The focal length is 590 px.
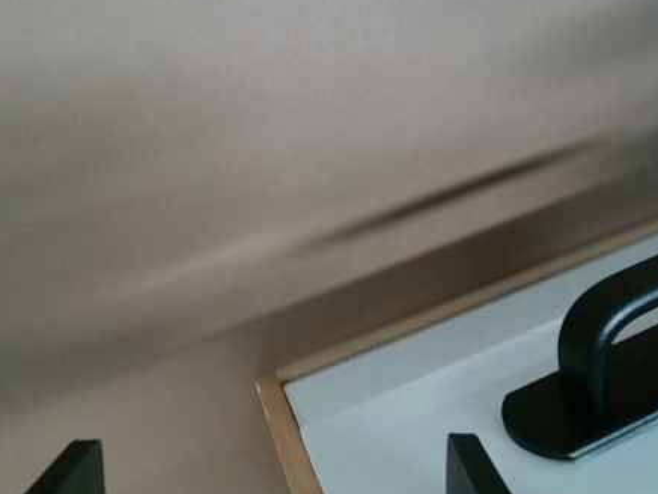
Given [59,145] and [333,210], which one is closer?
[59,145]

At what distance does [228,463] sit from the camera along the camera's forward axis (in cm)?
33.0

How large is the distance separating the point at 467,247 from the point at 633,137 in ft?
0.384

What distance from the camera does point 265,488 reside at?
13.57 inches

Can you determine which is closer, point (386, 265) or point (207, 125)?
point (207, 125)

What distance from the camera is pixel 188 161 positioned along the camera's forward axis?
0.262 meters

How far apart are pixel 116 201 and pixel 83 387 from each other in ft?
0.321

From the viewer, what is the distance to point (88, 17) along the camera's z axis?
0.228 metres

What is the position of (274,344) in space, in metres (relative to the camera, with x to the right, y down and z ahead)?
(-0.029, 0.051, 0.311)

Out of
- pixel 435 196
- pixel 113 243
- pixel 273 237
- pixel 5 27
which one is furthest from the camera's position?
pixel 435 196

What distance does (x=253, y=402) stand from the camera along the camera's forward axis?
0.321 meters

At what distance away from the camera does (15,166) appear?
24.0 cm

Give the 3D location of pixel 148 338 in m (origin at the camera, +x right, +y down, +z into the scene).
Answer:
(-0.089, 0.045, 0.287)

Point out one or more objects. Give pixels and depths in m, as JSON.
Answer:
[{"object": "handle", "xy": [642, 289], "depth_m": 0.215}]

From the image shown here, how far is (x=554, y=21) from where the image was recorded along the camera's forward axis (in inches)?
11.59

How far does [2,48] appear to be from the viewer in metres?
0.223

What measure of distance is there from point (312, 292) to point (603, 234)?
0.184 m

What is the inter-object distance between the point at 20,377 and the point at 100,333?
4.2 cm
